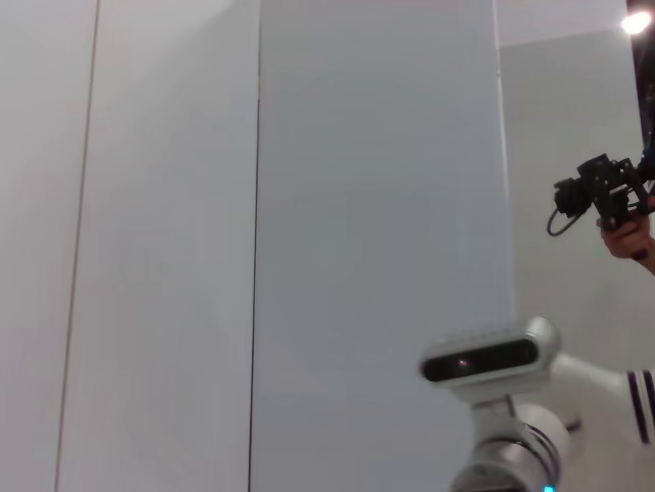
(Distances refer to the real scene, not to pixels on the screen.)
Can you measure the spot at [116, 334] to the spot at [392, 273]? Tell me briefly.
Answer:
Around 43.5cm.
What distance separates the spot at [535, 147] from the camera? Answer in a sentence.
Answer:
It's 196.2cm away.
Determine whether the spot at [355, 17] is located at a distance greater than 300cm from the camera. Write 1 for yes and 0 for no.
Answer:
0
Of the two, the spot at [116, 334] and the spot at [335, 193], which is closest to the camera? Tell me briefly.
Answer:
The spot at [116, 334].
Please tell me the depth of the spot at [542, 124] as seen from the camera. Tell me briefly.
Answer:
About 196.8cm from the camera.
